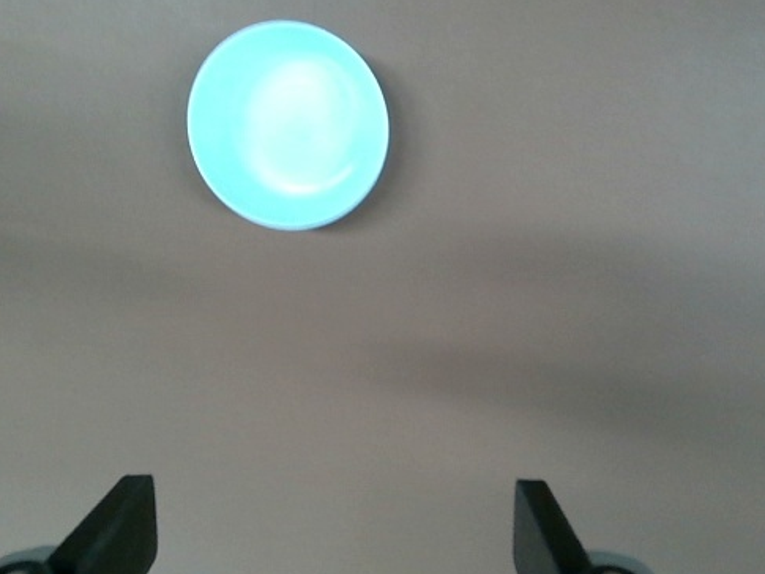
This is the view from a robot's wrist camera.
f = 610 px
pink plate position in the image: Not in frame
finger alignment to the blue bowl near [287, 125] (metres): left by 0.048 / up by 0.126
